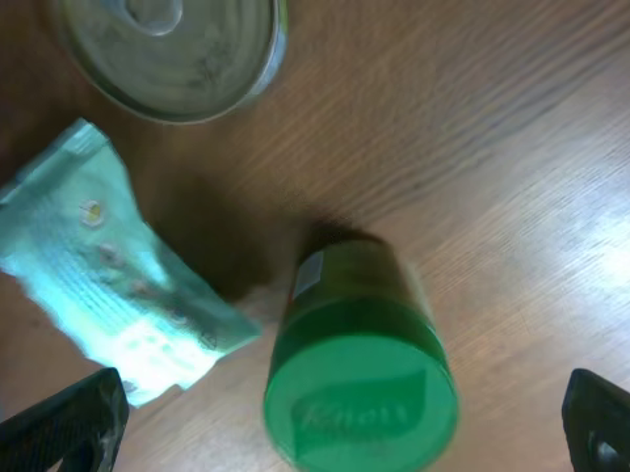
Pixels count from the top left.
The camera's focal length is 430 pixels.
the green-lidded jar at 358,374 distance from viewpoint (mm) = 135
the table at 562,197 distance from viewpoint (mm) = 193
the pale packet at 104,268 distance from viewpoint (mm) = 178
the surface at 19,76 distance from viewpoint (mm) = 191
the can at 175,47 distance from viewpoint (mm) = 154
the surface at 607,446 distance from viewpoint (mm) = 76
